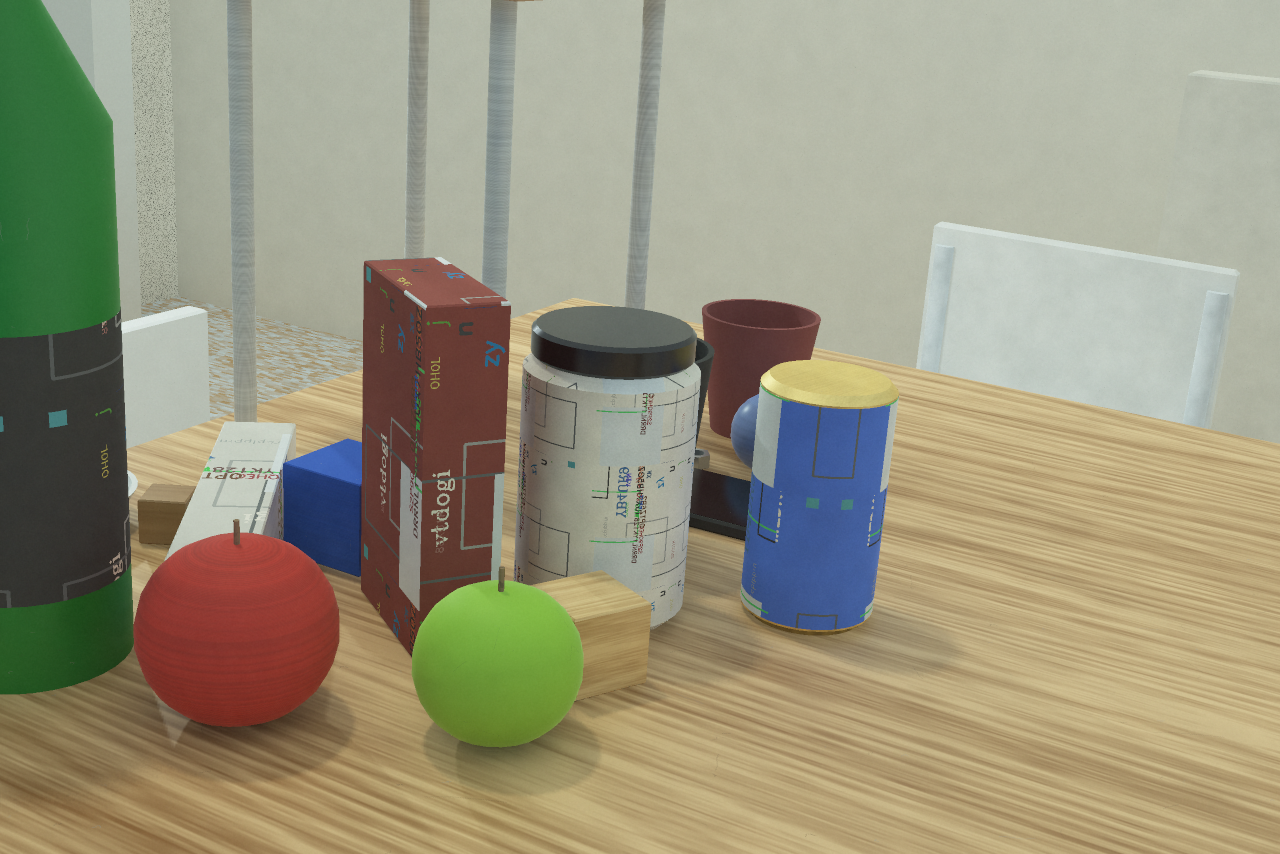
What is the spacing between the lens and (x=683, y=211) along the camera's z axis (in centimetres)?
388.6

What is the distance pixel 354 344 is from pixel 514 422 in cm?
353.9

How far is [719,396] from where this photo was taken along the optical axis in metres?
1.02

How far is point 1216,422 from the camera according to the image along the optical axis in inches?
110.21

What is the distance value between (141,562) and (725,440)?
15.46 inches

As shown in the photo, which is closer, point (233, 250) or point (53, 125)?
point (53, 125)

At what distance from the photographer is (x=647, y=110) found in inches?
39.11

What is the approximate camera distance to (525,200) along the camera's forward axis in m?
4.12

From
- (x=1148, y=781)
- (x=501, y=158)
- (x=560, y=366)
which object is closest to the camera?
(x=1148, y=781)

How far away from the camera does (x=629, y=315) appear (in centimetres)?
75.1

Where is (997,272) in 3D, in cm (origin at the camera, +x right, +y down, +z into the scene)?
(50.6, -21.9, 222.3)

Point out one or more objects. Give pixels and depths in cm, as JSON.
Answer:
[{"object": "box", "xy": [430, 436], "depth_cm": 67.0}, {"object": "can", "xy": [818, 495], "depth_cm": 73.3}]

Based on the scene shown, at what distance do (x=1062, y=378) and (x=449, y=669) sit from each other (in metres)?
1.74

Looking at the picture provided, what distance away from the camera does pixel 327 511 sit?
789 millimetres

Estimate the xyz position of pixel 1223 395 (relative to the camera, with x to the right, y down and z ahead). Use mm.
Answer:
(1034, -56, 2782)

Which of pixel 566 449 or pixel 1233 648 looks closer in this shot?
pixel 566 449

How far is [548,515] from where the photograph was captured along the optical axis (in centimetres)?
72.5

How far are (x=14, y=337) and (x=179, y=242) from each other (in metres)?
4.38
